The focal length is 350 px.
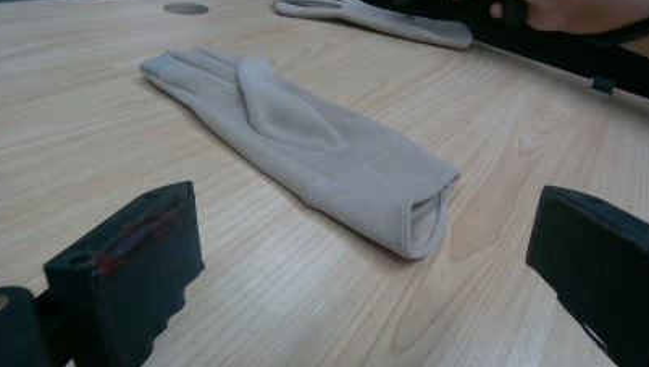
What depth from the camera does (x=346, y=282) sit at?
0.150 meters

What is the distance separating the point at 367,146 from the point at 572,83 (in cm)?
29.8

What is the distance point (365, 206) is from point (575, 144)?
8.03 inches

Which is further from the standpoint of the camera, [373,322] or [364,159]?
[364,159]

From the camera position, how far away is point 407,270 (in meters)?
0.158

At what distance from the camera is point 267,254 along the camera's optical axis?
6.13 inches

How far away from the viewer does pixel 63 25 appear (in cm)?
32.7

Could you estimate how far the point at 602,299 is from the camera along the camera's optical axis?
2.79 inches

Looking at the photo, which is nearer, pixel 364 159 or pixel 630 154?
pixel 364 159

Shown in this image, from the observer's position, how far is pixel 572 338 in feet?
0.462

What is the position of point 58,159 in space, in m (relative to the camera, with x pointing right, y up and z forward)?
(-0.142, 0.013, 0.187)

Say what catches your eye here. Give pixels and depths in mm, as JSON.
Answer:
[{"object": "cuff", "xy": [385, 212], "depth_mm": 174}]

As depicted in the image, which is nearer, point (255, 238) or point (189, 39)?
point (255, 238)

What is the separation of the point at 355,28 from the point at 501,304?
14.56 inches

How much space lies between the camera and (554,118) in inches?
11.91

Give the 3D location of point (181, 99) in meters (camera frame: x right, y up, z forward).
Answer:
(-0.098, 0.058, 0.241)

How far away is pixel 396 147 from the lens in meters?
0.226

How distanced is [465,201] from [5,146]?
0.256 m
